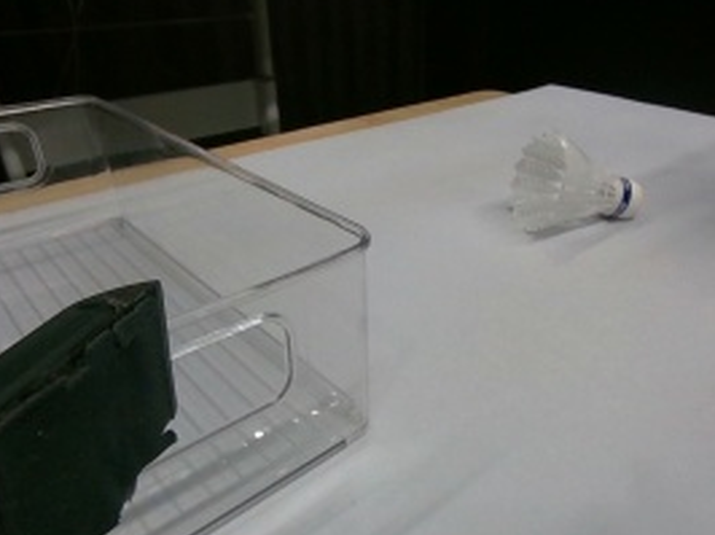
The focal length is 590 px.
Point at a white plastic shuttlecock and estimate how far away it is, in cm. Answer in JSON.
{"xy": [563, 186], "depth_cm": 34.6}
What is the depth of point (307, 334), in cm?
17.1
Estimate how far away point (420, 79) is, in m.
2.283
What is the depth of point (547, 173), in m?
0.356
